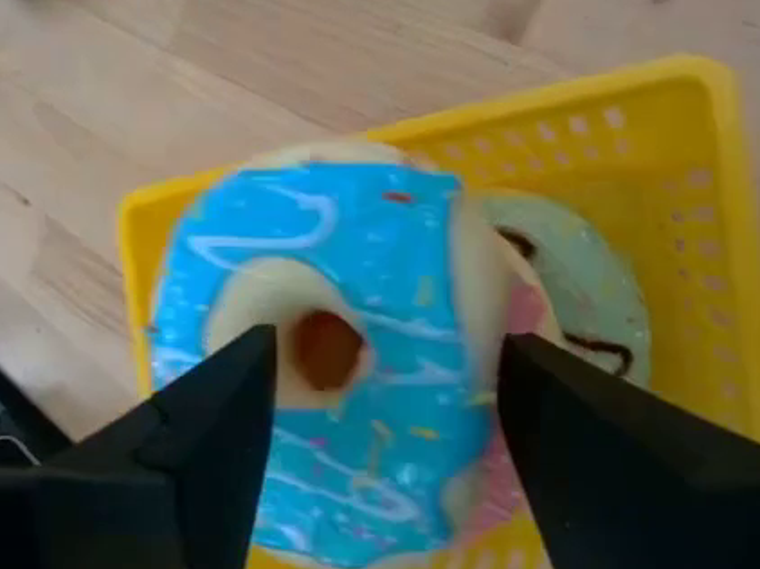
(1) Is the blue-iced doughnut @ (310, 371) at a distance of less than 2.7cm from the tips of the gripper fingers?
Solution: yes
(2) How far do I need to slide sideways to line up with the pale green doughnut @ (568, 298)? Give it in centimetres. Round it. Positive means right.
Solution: 4
